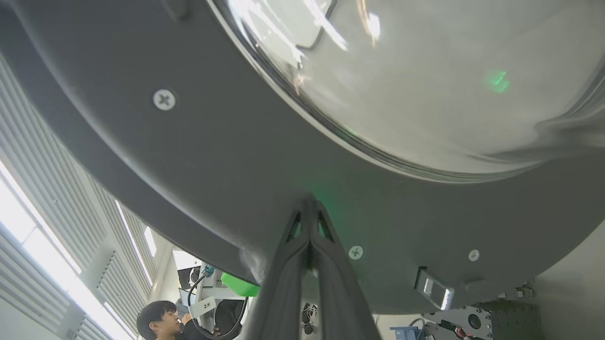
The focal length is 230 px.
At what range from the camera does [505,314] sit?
34.2 cm

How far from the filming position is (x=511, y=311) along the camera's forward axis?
34.8cm

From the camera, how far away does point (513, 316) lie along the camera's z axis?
0.343 metres
